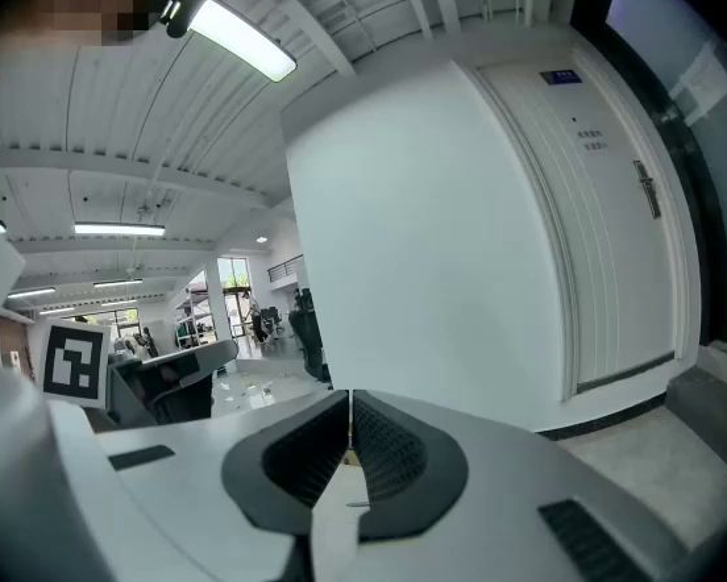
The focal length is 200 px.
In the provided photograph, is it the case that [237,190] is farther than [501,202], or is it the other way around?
[237,190]

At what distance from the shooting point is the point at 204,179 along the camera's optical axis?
1940 millimetres

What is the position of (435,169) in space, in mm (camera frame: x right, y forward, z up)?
(427, 1027, 714)

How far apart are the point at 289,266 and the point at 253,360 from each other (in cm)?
218.0

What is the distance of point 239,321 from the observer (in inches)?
179.44

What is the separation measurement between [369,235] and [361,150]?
0.616 meters

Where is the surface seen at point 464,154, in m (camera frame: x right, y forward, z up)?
(0.587, 0.945, 0.781)

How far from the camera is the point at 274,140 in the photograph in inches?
71.61

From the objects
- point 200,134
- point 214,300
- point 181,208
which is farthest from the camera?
point 214,300

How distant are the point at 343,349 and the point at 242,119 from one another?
7.776 feet

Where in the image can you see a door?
(606, 261)

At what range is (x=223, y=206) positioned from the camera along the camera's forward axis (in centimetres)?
270.4

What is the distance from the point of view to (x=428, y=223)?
3.560ft

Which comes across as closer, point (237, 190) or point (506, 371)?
point (506, 371)

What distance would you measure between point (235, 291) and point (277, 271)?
136.7cm

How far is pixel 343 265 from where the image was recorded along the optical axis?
134.9cm

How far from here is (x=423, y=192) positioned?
3.526 feet

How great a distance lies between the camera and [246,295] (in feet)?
15.424
